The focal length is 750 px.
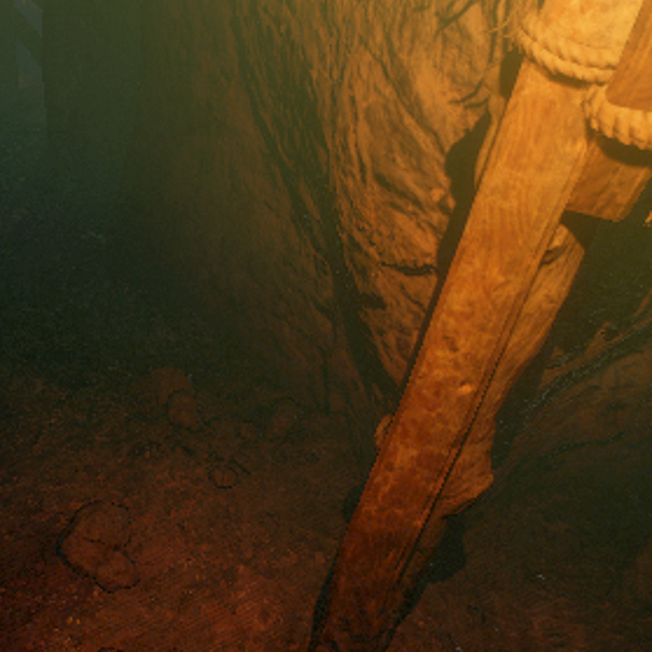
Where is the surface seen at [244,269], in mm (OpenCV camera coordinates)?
(-615, -374, 5401)

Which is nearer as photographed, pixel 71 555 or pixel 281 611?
pixel 71 555

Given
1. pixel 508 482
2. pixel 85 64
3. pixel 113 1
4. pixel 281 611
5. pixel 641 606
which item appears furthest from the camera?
pixel 85 64

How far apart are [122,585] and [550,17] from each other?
313 cm

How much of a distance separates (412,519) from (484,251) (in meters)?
1.04

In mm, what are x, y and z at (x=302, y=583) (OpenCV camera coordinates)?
(-142, 1472, 4163)

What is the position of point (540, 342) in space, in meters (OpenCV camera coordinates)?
(0.64, 0.07, 2.54)

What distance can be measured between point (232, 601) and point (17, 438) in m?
1.79

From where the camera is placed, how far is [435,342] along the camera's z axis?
2.36 m

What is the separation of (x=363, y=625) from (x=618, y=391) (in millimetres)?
2301

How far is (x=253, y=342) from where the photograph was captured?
5.50 metres

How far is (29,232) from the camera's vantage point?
664 cm

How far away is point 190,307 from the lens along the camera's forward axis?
5770 mm

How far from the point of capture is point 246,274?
212 inches

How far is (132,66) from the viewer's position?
6.38 meters

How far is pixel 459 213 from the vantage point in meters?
3.36

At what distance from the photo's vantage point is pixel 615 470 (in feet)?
16.9

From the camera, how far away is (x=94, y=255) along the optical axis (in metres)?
6.17

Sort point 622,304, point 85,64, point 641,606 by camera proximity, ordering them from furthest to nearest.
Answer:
point 85,64 → point 641,606 → point 622,304

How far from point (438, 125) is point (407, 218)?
0.43 m

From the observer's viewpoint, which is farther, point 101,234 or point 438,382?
point 101,234

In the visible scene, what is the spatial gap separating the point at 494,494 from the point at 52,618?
2755 mm

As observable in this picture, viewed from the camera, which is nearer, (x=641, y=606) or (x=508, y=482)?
(x=641, y=606)
